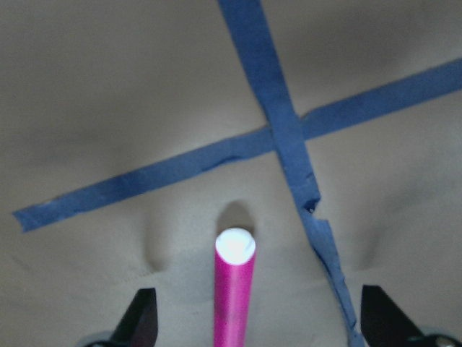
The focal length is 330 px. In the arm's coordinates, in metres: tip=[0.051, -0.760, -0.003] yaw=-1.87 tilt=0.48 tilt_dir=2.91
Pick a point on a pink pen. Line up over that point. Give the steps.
Pink pen: pixel (234, 245)
Spot straight below the gripper: (257, 296)
Offset right in the image ≈ -0.011 m
Offset up in the image ≈ 0.048 m
Image right, in the arm's axes = (cos(yaw), sin(yaw)) = (cos(-1.87), sin(-1.87)) = (-0.295, -0.956)
Image up, in the arm's axes = (-sin(yaw), cos(yaw)) = (0.956, -0.295)
Move = offset right × image right + offset up × image up = -0.011 × (-0.295, -0.956) + 0.048 × (0.956, -0.295) = (0.049, -0.004) m
Goal = tip + move = (0.051, -0.760) + (0.049, -0.004) = (0.100, -0.764) m
Distance to move = √(0.049² + (-0.004)²) = 0.049 m
Already lined up (within 0.02 m)? 0.049 ≥ 0.02, so no
